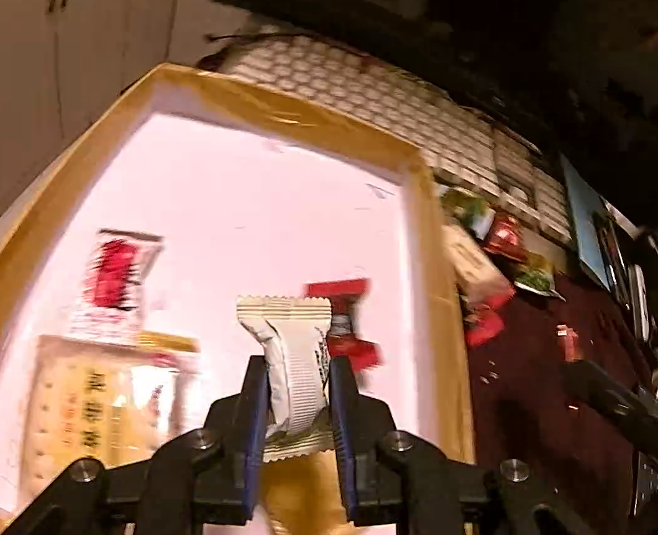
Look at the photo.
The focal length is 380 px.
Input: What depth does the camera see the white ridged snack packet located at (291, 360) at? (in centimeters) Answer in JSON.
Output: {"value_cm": 11.8}
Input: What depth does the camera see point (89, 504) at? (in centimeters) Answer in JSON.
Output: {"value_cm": 5.1}
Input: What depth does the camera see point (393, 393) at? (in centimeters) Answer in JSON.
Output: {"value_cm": 20.3}
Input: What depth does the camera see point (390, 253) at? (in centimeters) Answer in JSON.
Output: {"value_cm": 26.7}
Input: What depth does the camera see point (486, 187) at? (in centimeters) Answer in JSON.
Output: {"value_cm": 34.4}
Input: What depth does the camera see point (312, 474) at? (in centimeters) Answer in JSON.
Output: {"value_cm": 14.2}
